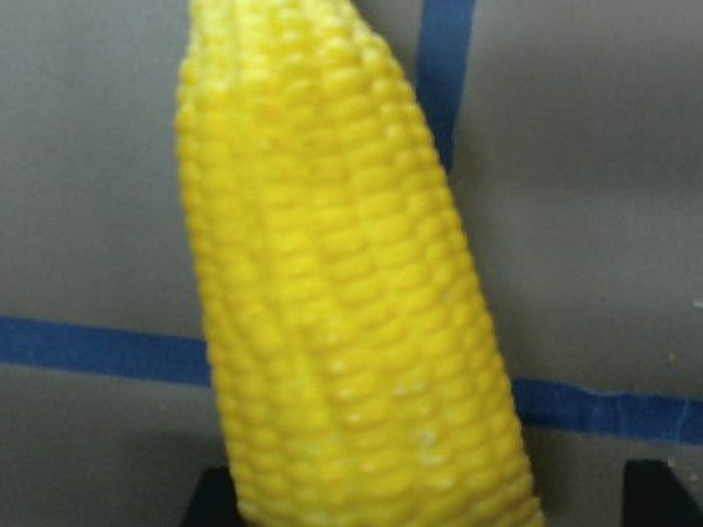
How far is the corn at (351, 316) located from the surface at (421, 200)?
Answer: 2.0 centimeters
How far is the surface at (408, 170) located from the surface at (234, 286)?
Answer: 3.1 centimeters
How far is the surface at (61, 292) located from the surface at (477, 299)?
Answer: 8.7 centimeters
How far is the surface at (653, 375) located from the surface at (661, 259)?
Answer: 2.4 centimeters
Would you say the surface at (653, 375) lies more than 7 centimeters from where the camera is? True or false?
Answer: True
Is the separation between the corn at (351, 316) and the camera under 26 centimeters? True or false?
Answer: True
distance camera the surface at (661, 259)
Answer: 15.5 centimeters
